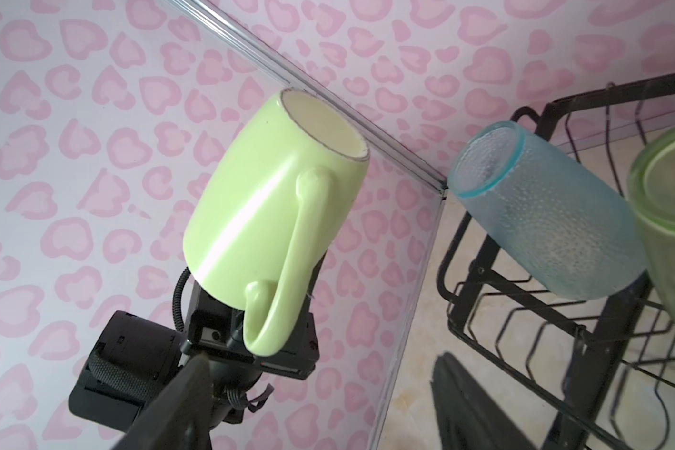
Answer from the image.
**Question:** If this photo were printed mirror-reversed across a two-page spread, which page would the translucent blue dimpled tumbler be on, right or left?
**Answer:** Left

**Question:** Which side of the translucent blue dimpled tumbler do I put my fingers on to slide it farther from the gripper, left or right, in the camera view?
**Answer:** Left

